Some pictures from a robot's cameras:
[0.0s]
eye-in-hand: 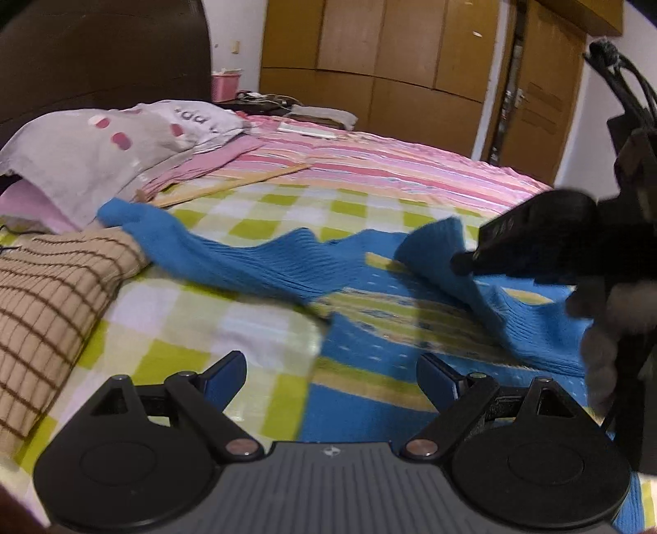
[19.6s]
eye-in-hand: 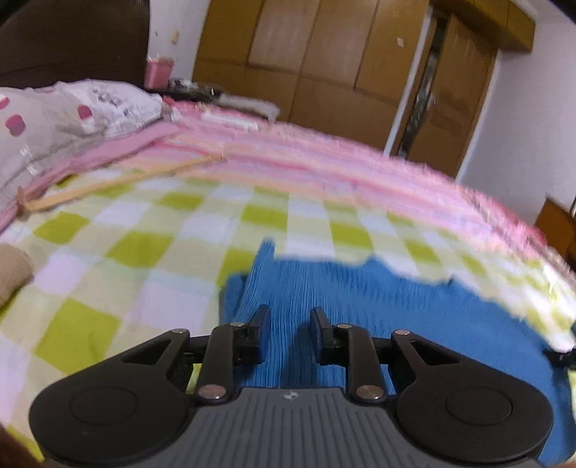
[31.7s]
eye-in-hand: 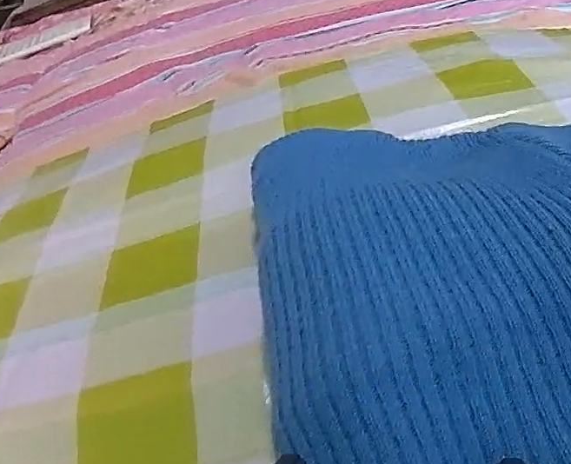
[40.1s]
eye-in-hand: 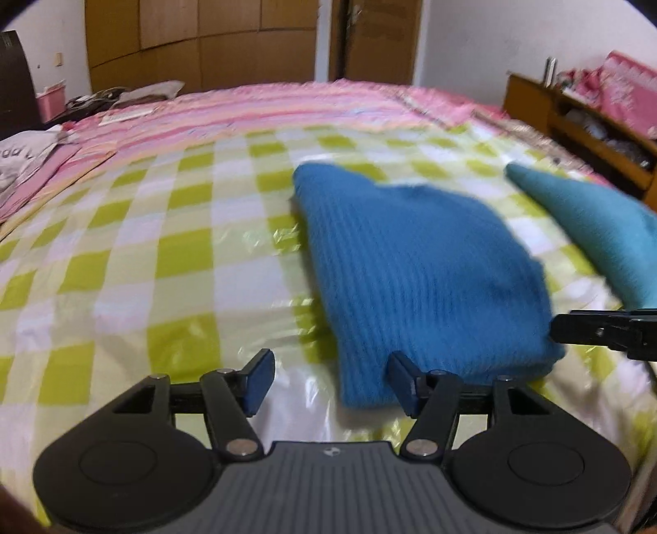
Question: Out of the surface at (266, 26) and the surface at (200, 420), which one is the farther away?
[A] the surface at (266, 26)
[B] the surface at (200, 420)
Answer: A

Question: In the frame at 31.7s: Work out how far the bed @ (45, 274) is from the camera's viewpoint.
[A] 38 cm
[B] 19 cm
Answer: A

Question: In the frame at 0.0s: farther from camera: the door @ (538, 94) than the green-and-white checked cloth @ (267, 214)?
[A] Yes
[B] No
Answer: A

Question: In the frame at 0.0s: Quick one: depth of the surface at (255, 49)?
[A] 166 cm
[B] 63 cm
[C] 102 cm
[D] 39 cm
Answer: A

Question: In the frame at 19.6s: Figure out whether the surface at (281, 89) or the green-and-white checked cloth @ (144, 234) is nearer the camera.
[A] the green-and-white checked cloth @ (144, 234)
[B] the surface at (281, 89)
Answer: A

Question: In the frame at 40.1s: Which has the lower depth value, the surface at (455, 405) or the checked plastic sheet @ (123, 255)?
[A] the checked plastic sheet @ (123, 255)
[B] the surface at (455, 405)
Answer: B

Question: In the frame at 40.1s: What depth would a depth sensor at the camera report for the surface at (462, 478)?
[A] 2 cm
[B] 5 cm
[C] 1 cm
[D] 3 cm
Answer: B

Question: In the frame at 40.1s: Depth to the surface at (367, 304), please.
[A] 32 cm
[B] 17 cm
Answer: B

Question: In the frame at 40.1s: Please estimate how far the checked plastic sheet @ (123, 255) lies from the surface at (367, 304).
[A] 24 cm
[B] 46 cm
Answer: A

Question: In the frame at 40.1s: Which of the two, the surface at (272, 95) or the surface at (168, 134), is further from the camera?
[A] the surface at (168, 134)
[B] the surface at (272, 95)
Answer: B

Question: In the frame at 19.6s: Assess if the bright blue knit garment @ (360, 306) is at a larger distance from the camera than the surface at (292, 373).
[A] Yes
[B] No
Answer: A

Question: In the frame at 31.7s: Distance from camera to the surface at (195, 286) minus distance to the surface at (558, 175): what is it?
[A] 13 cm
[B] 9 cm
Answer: B

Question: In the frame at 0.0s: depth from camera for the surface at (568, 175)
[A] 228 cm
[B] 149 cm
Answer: A

